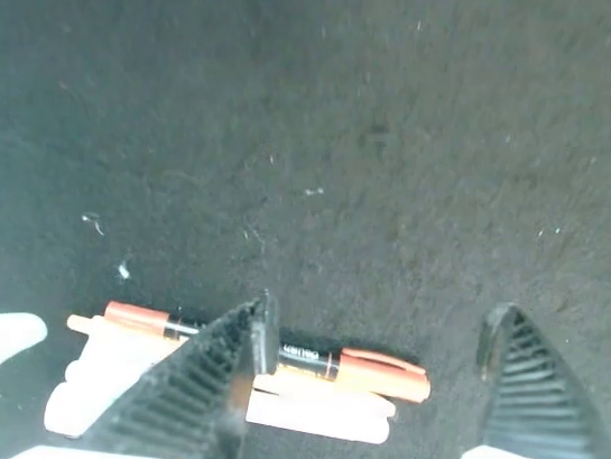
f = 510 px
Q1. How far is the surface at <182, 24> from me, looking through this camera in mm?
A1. Somewhere near 204 mm.

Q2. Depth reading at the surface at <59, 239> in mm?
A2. 226 mm from the camera.

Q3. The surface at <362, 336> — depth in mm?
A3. It's roughly 231 mm from the lens.

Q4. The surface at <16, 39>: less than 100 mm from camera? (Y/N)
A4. N

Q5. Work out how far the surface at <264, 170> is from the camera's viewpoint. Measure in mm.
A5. 215 mm or so.

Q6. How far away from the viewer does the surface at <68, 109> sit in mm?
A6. I'd say 213 mm.

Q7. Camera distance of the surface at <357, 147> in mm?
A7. Estimated at 210 mm.

